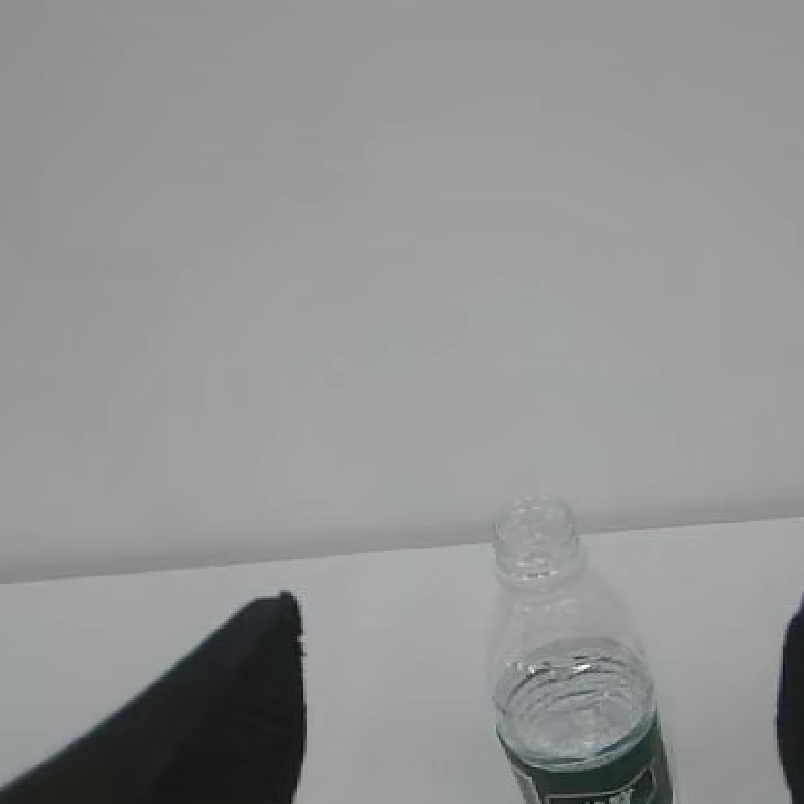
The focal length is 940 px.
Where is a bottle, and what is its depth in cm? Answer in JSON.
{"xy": [579, 727], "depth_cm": 34.3}
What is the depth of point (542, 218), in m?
0.473
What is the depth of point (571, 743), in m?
0.343
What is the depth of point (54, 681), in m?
0.547
